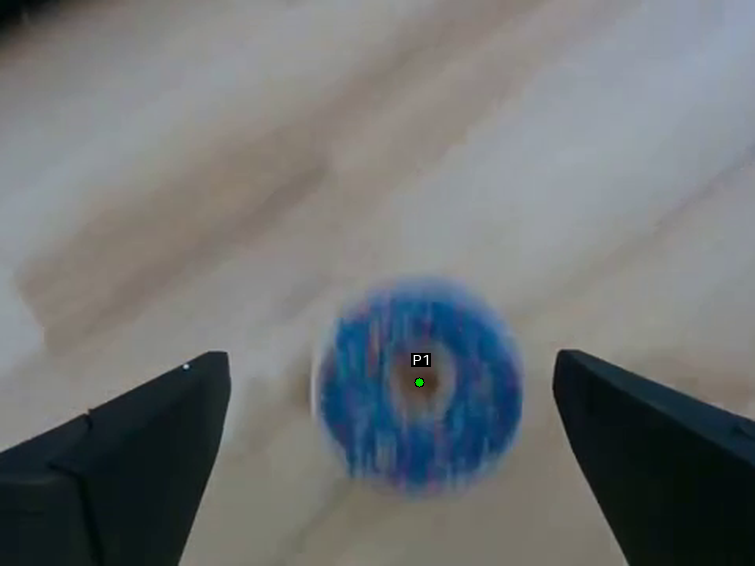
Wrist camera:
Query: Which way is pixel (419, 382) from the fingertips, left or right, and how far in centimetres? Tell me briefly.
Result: Centering the tool tip on pixel (419, 382) calls for a sideways translation of 0.3 centimetres right.
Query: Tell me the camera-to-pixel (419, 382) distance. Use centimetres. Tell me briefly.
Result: The estimated depth of pixel (419, 382) from the camera is 9.6 centimetres.
